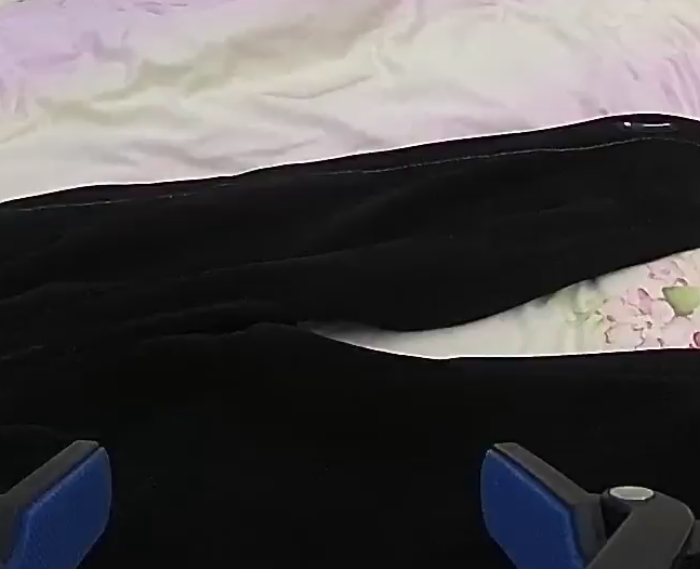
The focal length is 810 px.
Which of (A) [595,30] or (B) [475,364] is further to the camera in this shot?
(A) [595,30]

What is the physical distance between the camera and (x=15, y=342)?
484 millimetres

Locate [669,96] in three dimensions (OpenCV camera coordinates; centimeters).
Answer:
(37.0, -21.3, 85.0)

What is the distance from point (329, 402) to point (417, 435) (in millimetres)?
57

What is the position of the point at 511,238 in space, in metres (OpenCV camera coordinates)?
(0.131, -0.037, 0.639)

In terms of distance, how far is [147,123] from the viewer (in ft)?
2.459

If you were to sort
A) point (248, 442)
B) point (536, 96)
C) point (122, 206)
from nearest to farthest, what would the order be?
point (248, 442)
point (122, 206)
point (536, 96)

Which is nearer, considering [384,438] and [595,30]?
[384,438]

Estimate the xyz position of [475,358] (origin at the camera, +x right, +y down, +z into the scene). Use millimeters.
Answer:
(83, 49, 519)

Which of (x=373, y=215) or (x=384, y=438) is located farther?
(x=373, y=215)

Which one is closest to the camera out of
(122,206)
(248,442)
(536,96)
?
(248,442)

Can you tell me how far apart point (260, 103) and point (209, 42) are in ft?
0.331

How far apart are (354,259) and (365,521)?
222 millimetres

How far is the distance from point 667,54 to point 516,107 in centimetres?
26.6

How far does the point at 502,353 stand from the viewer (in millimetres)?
562

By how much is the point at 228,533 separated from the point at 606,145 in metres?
0.530

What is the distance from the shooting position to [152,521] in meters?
0.433

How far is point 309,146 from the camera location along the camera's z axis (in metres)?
0.741

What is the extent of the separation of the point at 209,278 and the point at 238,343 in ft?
0.267

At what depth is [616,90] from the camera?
0.845m

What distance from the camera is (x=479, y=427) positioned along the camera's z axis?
1.580ft

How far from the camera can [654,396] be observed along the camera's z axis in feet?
1.654

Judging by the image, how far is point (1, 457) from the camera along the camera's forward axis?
425mm
